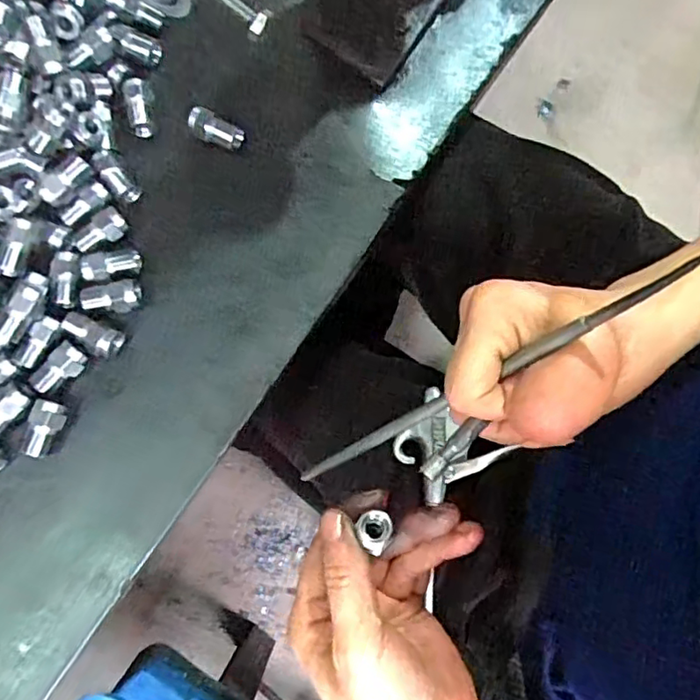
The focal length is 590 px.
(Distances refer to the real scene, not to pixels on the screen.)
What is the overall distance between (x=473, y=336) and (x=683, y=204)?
38.03 inches

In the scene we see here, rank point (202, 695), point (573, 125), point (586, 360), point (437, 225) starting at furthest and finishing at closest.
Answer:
point (573, 125) → point (202, 695) → point (437, 225) → point (586, 360)

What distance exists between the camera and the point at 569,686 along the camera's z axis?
14.66 inches

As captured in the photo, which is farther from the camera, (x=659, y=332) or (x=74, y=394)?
(x=74, y=394)

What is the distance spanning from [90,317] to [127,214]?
0.06 metres

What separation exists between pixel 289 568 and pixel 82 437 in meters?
0.60

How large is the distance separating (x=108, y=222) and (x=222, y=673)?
0.74m

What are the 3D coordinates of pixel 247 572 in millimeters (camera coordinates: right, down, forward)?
(-148, 322, 854)

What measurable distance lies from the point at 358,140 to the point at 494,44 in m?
0.11

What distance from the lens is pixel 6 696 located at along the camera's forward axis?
0.29 m

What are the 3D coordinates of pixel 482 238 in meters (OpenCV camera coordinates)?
(0.093, -0.079, 0.418)

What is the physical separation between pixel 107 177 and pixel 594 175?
1.088 ft

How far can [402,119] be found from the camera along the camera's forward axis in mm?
348

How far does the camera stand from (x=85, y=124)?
0.31 m

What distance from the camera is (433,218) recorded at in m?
0.41

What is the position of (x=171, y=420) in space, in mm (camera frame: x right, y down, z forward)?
(-97, 38, 320)

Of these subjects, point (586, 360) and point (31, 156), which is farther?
point (31, 156)

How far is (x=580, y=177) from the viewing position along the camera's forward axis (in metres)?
0.42

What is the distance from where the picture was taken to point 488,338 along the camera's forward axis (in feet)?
0.76

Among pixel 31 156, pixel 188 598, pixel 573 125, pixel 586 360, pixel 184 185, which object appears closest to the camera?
pixel 586 360

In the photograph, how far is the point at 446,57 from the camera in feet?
1.18

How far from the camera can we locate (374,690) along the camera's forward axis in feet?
0.77

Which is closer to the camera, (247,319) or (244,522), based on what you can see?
(247,319)
